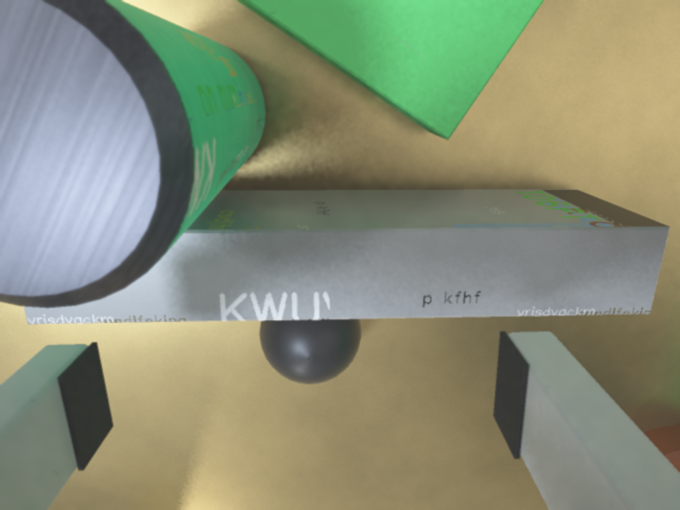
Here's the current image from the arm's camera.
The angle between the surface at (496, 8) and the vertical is 90°.
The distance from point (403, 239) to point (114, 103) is 4.0 inches.
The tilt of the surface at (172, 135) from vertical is 45°.
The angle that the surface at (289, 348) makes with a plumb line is 67°.
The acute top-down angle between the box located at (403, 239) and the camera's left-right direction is 0°.
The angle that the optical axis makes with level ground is 71°.
